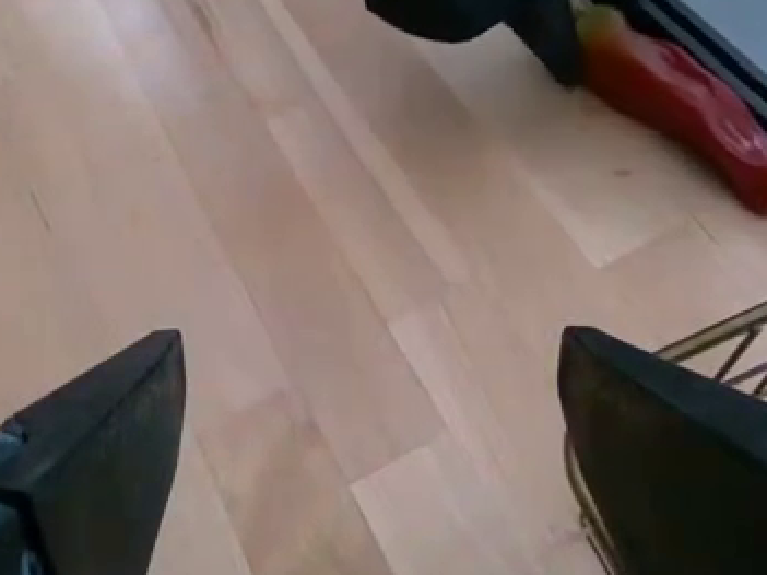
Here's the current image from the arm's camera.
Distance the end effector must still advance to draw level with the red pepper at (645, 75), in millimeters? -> That'd be 238 millimeters.
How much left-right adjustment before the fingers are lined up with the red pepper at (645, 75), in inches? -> Close to 5.9 inches right.
